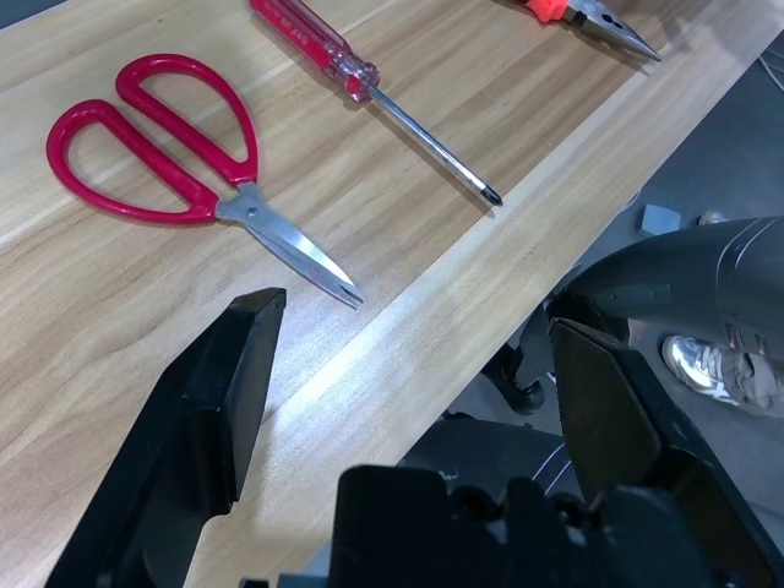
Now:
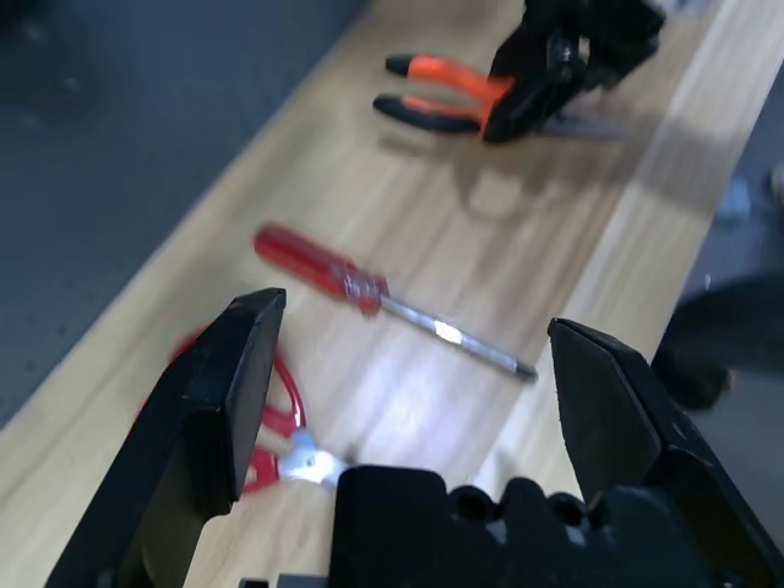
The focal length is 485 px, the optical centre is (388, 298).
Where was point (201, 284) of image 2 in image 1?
[178, 20]
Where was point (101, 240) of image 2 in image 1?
out of view
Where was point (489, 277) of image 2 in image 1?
[478, 112]
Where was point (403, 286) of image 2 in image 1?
[392, 91]
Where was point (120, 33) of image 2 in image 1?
out of view
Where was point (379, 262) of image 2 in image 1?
[375, 64]
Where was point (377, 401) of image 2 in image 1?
[337, 183]
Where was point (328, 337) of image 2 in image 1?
[303, 112]
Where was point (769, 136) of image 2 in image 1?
[711, 180]
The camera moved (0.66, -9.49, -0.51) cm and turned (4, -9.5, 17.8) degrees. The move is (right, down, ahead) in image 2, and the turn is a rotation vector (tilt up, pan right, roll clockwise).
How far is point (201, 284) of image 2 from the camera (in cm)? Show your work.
Same point in image 1: (178, 20)
Lens distortion: small
Without the rotation = (178, 20) rotated by (-4, 9.5, -17.8) degrees = (210, 136)
Parallax in y = 136 − 284 = -148 px
Pixels from centre = 136 − 298 = -162 px
Depth = (focal length × move down − pixels from centre × move ahead) ÷ parallax = (485 × (-9.49) − (-162) × (-0.51)) ÷ (-148) = (-4602.65 − 82.62) ÷ (-148) = -4685.27 ÷ (-148) = 31.7 cm
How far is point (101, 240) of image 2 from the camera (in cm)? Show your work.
Same point in image 1: out of view, so can't triangulate
Depth by eye ≈ 25.8 cm
